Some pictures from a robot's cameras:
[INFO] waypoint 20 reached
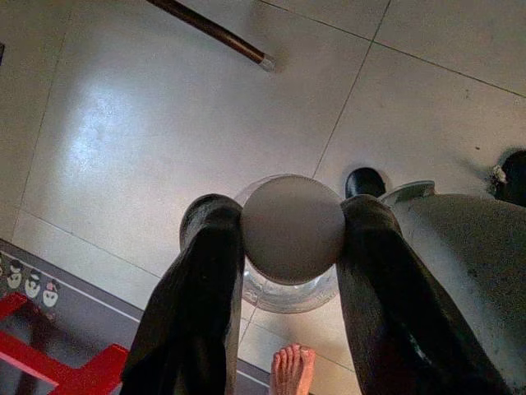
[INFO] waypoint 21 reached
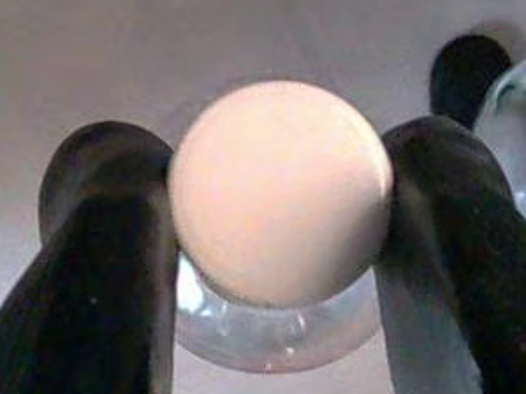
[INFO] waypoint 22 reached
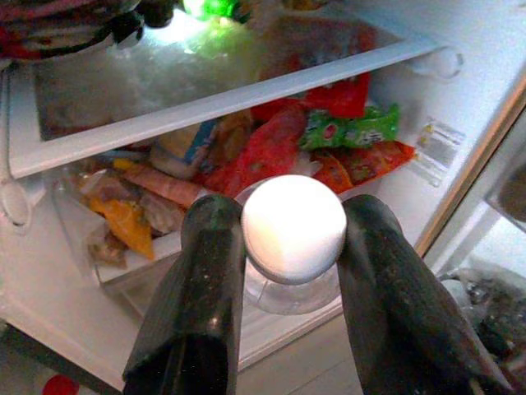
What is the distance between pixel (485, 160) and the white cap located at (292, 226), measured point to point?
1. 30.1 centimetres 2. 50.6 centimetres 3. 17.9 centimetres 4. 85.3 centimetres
2. 50.6 centimetres
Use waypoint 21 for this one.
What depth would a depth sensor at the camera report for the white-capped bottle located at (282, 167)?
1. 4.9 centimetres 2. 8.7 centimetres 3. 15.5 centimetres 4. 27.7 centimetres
2. 8.7 centimetres
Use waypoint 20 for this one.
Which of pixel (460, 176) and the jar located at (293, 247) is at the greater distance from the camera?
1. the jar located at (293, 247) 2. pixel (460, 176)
2. pixel (460, 176)
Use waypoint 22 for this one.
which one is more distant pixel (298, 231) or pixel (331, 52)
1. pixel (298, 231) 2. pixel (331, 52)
2. pixel (331, 52)
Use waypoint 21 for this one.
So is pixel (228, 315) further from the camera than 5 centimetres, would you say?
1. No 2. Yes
2. Yes
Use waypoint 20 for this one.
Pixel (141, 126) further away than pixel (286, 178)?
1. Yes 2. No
1. Yes
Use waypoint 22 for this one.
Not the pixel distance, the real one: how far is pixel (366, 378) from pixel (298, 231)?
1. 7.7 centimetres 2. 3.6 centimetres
2. 3.6 centimetres
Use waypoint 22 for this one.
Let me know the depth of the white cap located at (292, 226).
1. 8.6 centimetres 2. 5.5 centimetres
1. 8.6 centimetres
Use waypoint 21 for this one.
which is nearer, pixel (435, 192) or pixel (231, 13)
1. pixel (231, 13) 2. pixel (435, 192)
2. pixel (435, 192)
